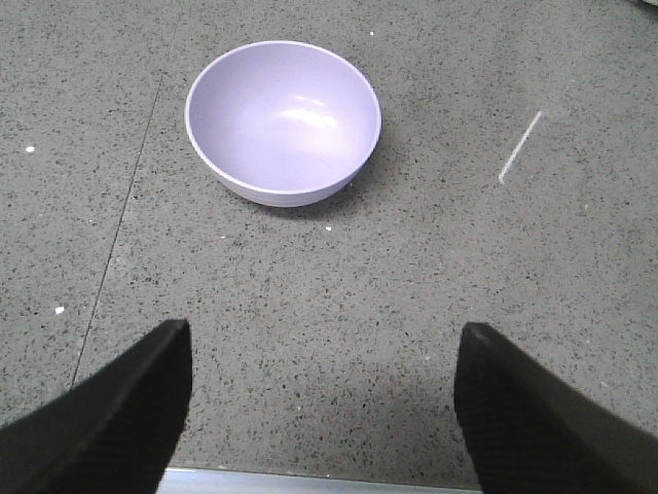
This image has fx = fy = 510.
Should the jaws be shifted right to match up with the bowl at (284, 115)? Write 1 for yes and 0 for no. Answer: 0
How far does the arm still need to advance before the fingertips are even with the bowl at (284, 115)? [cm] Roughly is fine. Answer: Approximately 30 cm.
